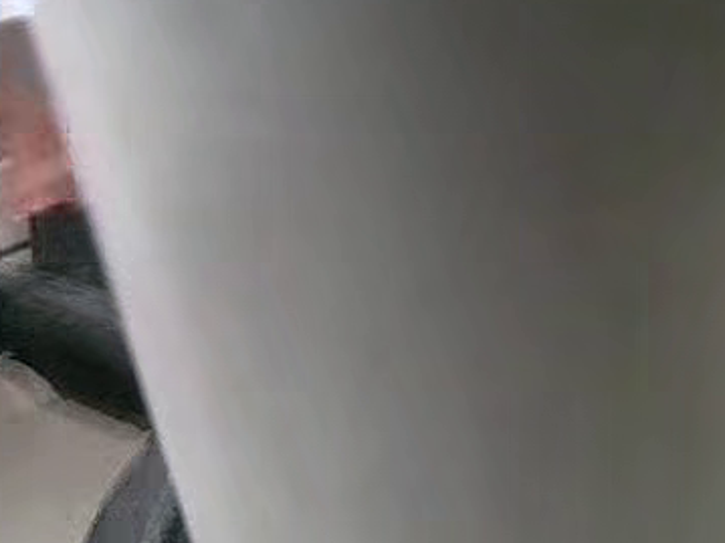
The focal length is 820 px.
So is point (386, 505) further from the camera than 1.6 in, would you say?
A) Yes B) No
A) Yes
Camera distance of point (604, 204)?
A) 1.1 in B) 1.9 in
B) 1.9 in
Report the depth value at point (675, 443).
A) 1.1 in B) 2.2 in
B) 2.2 in
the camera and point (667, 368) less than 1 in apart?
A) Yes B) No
B) No
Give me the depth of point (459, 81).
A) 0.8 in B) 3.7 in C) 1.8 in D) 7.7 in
C) 1.8 in
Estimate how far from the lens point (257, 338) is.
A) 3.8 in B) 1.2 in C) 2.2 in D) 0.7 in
C) 2.2 in
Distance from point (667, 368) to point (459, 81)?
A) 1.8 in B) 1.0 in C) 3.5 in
B) 1.0 in
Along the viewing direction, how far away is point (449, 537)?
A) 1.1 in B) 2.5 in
B) 2.5 in
